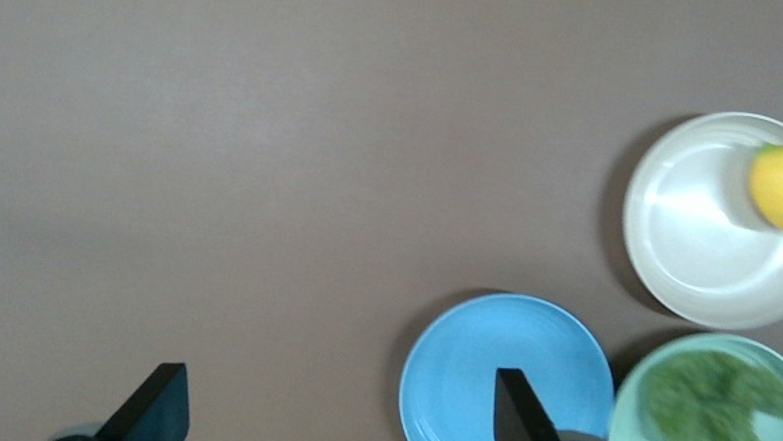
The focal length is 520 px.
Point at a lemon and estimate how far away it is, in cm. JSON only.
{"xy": [778, 188], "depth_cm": 45.6}
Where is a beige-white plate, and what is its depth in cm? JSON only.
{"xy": [687, 231], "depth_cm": 49.0}
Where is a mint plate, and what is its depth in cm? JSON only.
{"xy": [634, 386], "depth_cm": 48.5}
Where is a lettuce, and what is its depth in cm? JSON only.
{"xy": [705, 402], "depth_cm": 48.8}
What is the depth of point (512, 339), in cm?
49.4
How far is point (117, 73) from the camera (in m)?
0.497
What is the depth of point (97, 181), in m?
0.500
